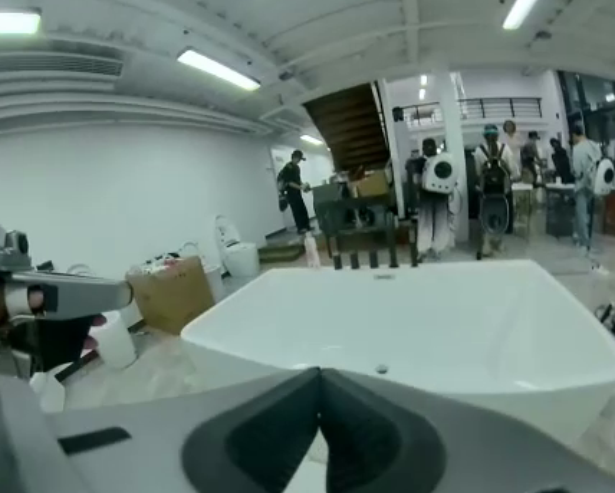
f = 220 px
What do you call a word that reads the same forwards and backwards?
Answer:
A palindrome
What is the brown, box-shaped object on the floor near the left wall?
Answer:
A cardboard box
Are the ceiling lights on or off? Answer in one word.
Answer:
On
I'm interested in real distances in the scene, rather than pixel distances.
Between the spot at pixel (250, 157) and the spot at pixel (378, 102), how far is it?
Answer:
2.7 meters
Depth check: is the spot at pixel (275, 168) in front of the spot at pixel (125, 299) from the camera's point of view? Answer yes or no.
Answer:
No
Estimate, in the real 3D scene, the distance from the spot at pixel (190, 312) to the bathtub seen at (438, 316).
Answer:
2.2 meters
distance camera the bathtub seen at (438, 316)
Answer:
0.8 meters
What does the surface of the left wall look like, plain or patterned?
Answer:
Plain white
